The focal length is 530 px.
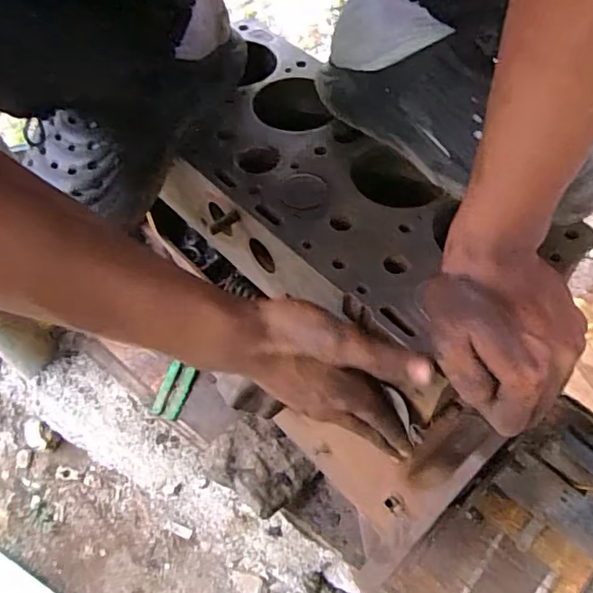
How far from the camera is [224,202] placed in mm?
438

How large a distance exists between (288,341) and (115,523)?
104.7cm

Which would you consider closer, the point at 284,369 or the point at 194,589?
the point at 284,369

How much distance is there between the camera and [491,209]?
0.985 feet

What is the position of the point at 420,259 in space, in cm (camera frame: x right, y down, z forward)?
(9.0, -2.6, 38.3)

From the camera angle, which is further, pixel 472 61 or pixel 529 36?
pixel 472 61

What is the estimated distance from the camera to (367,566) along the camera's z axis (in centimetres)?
59.0

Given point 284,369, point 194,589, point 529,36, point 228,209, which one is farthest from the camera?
point 194,589

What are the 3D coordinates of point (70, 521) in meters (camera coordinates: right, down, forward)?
(-0.499, 0.500, 1.174)

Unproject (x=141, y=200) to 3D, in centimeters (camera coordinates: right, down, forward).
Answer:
(-12.1, -7.4, 43.2)

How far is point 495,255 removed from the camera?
0.32 meters

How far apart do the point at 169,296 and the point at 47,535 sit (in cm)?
110.2

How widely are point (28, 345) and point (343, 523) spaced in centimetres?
59.5

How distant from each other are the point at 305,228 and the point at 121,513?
102.6cm

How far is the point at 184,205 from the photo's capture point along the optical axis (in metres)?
0.50

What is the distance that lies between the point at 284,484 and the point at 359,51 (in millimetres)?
577

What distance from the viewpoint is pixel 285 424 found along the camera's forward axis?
2.105 feet

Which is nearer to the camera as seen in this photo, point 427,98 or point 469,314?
point 469,314

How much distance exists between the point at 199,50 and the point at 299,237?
0.563 ft

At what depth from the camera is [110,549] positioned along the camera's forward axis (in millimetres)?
1146

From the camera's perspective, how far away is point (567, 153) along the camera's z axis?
27.1 cm

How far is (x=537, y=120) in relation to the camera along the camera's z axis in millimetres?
257

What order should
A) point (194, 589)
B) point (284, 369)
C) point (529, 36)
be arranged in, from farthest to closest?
1. point (194, 589)
2. point (284, 369)
3. point (529, 36)
